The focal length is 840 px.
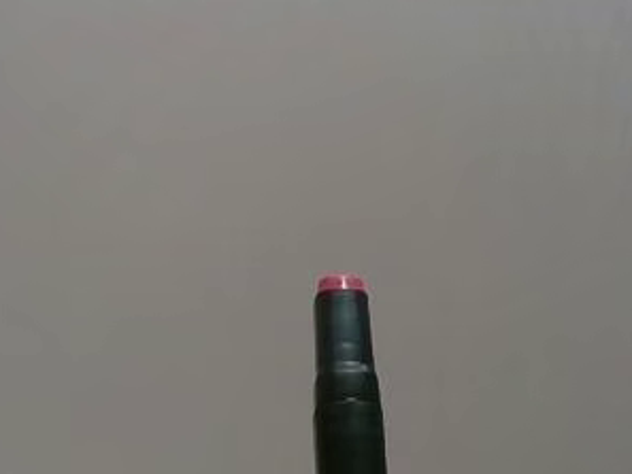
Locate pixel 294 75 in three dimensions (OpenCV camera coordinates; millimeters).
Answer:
(-10, -74, 399)

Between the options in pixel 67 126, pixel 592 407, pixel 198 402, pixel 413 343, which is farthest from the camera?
pixel 67 126

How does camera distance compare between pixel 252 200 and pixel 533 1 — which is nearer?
pixel 533 1

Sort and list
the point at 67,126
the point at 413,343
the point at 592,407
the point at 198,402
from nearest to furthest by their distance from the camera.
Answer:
the point at 592,407 < the point at 413,343 < the point at 198,402 < the point at 67,126

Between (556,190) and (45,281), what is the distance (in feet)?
0.855

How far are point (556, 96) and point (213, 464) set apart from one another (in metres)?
0.222

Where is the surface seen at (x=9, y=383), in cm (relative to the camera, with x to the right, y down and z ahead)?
(-16.1, 7.7, 43.7)

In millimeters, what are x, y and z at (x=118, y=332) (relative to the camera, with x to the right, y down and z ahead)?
(-98, 48, 415)

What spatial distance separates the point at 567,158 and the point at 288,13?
15.1 centimetres

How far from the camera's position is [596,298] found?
1.073ft

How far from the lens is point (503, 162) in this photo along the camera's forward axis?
35.2cm

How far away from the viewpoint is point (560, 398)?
32.5 centimetres

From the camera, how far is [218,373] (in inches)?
15.32

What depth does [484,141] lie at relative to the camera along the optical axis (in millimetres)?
357

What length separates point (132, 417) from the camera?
0.404 metres

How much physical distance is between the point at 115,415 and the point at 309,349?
0.355ft

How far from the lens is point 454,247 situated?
0.354 m

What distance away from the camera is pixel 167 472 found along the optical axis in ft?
1.284

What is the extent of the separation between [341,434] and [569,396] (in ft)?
0.639

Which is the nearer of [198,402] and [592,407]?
[592,407]

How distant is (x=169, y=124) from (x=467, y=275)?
0.170 meters

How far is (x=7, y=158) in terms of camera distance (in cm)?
46.3
